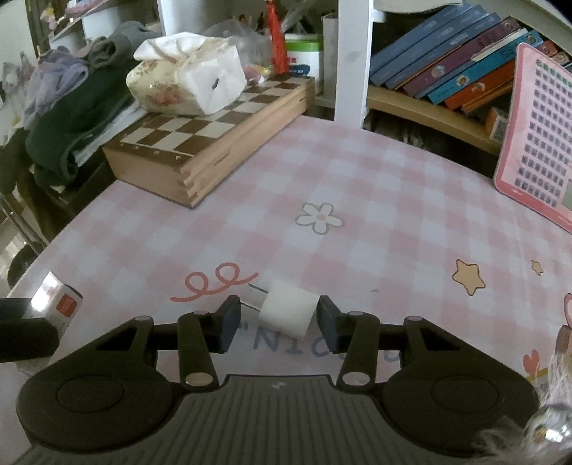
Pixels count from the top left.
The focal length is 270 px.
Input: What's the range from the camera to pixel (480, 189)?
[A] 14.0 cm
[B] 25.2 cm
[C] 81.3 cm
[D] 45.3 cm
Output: B
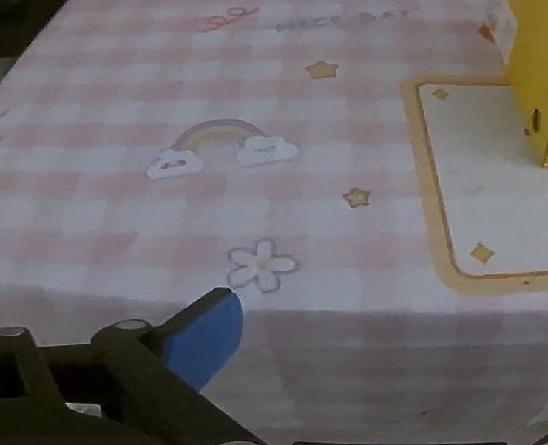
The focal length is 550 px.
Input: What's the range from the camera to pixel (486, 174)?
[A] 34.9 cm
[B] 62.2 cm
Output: A
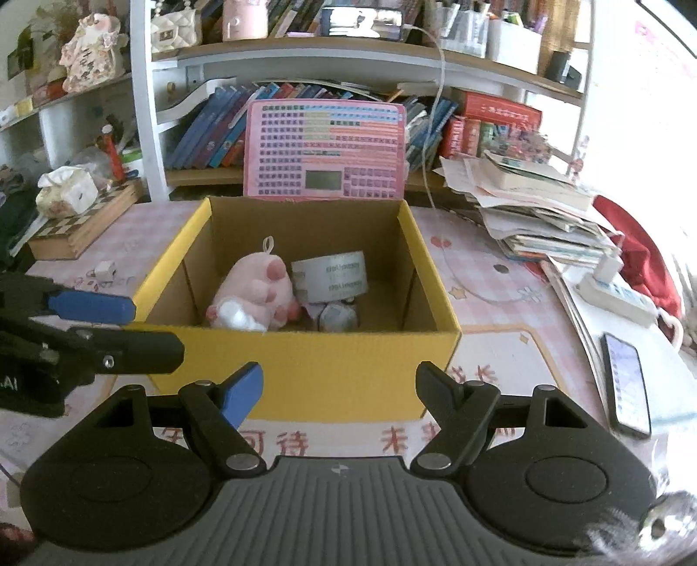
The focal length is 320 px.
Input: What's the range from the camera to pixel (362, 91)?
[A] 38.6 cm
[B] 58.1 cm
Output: B
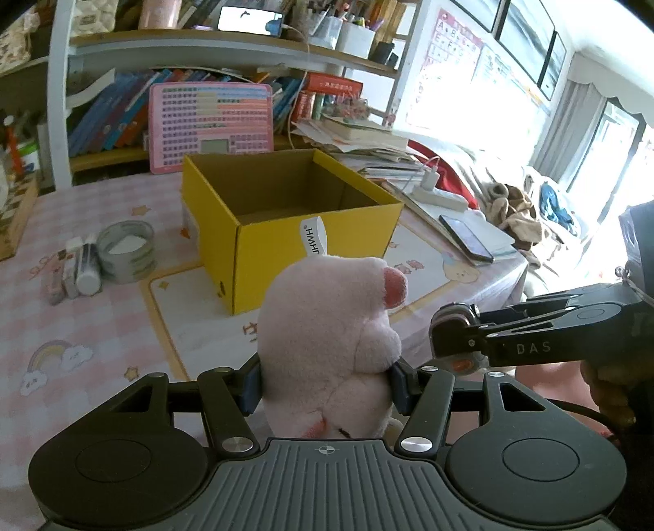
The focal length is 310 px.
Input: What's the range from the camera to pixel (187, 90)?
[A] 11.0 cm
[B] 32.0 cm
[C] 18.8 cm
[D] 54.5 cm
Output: D
